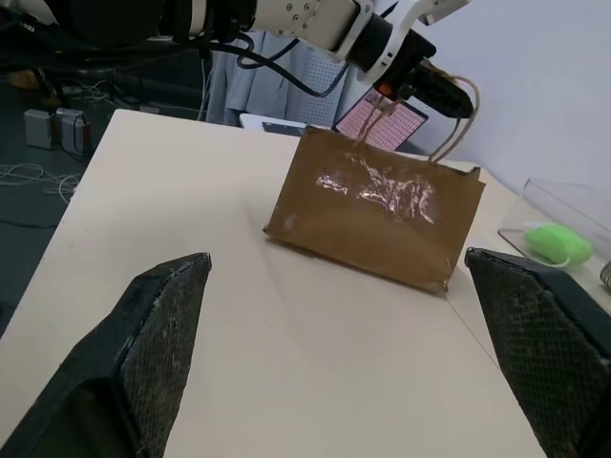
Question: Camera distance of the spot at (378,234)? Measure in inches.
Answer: 15.4in.

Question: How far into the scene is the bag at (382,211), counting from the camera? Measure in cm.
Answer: 38.9cm.

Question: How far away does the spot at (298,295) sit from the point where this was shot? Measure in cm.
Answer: 34.3cm.

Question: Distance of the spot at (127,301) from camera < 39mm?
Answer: No.

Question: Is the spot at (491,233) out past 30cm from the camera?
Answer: Yes.

